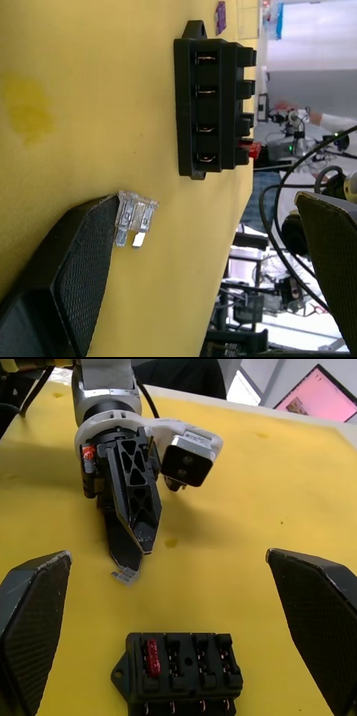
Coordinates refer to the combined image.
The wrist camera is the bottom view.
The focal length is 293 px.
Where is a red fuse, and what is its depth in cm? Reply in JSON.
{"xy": [150, 654], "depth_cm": 15.8}
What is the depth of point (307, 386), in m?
0.971
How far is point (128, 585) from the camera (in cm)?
21.9
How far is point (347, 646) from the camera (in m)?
0.065
